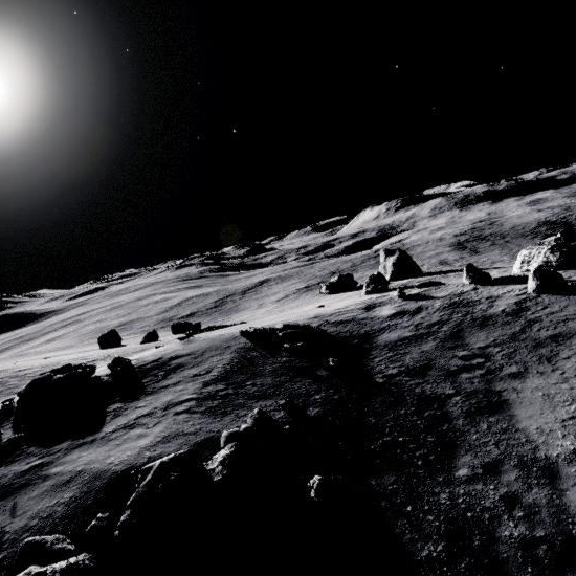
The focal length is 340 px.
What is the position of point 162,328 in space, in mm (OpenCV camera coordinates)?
(-21341, 6816, 58325)

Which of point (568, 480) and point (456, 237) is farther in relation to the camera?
point (456, 237)

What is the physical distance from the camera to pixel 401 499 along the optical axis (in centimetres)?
734

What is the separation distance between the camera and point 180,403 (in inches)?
462

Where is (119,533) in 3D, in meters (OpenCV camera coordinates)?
(-3.18, 4.65, 6.66)

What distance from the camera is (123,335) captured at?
58480 mm

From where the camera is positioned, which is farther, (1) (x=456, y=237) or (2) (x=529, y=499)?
(1) (x=456, y=237)

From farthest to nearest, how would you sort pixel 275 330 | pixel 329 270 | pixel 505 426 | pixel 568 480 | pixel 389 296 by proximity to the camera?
pixel 329 270
pixel 389 296
pixel 275 330
pixel 505 426
pixel 568 480

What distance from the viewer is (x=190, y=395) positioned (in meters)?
12.2

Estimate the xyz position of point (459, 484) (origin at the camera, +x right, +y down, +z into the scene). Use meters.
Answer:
(3.78, 4.31, 7.46)

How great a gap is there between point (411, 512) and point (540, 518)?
238cm

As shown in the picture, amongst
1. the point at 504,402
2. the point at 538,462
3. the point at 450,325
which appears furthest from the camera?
the point at 450,325

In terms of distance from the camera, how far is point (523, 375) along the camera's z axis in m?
10.9

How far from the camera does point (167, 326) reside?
59306 millimetres

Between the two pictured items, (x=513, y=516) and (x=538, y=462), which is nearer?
(x=513, y=516)

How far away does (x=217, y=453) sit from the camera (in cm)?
847

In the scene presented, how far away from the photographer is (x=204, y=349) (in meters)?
17.1

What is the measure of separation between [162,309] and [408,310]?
2663 inches

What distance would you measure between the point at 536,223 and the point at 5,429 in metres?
84.3

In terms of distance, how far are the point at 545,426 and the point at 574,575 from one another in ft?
12.5

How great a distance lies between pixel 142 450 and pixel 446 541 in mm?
7572

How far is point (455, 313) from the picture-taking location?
17153mm

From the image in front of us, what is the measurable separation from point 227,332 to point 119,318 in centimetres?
6915
